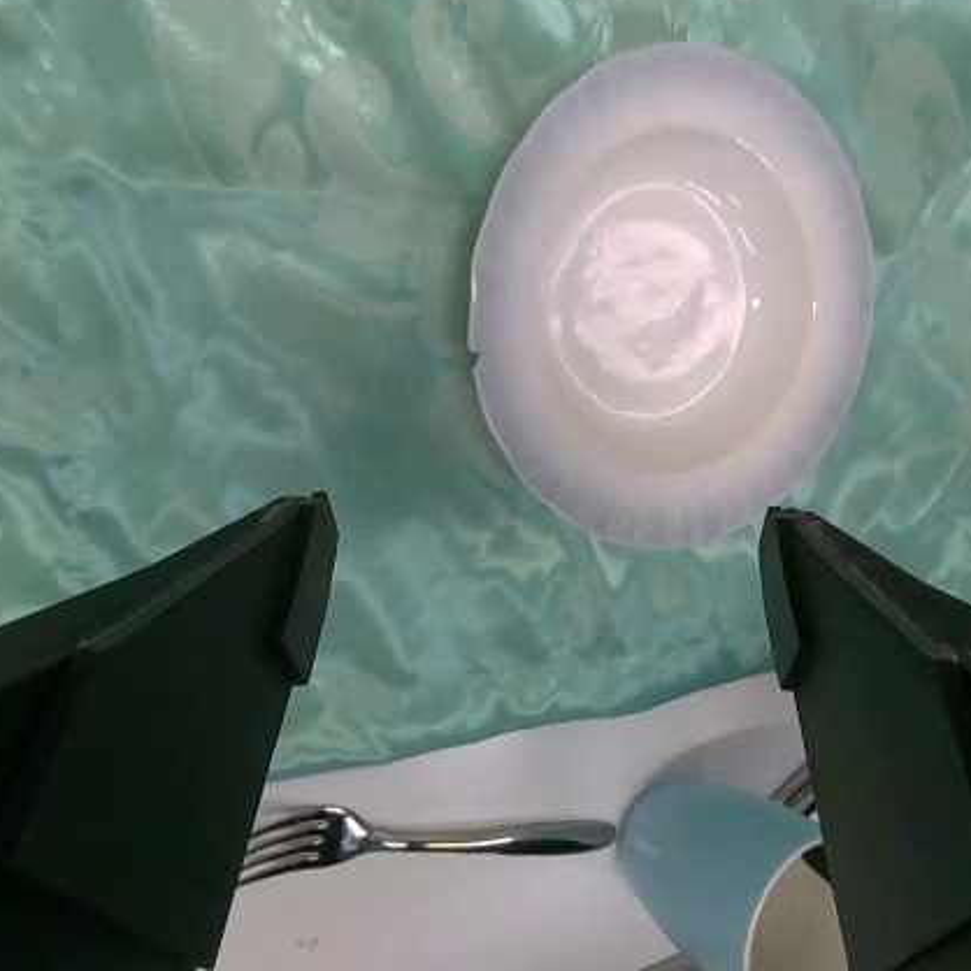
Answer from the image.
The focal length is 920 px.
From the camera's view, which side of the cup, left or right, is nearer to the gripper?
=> left
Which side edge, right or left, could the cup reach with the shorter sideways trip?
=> right
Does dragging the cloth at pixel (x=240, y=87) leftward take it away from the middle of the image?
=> yes
